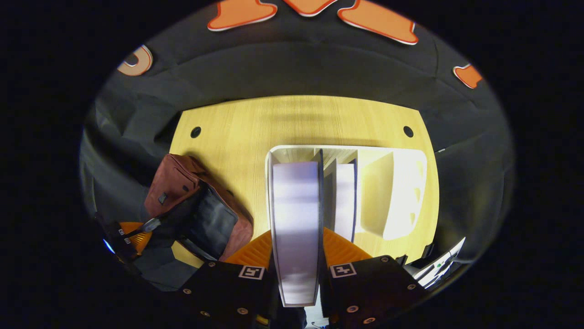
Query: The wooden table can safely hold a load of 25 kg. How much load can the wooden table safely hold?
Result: 25 kg
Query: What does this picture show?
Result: A gripper with orange fingers holds a thick, book-like object over a white holder on a light wooden table, with a reddish-brown bag to the left.
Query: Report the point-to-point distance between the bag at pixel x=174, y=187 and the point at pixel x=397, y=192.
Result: 23.8 inches
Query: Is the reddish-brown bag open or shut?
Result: The bag is open.
